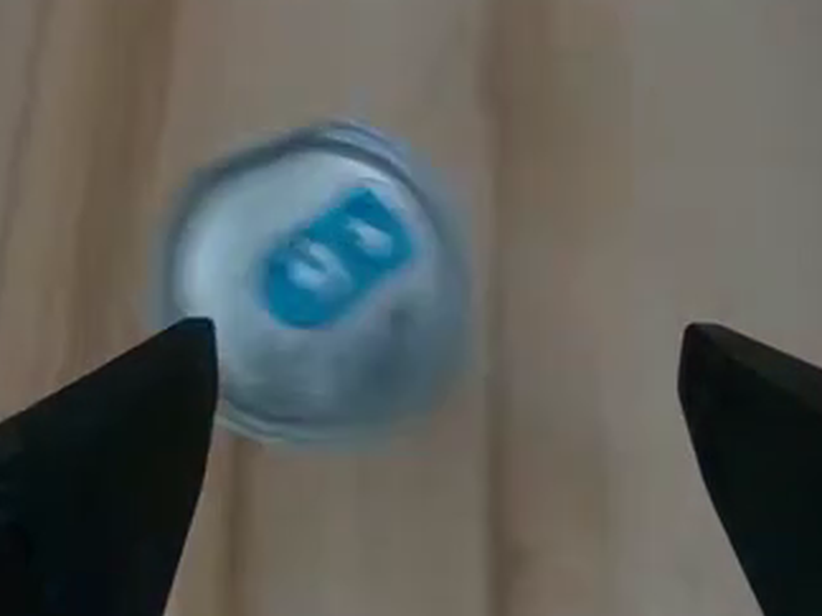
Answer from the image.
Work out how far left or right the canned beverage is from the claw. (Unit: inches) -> Left 0.9 inches
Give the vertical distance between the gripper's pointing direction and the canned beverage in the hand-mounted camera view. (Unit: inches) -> Up 0.3 inches
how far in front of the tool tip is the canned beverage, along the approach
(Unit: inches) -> 1.0 inches
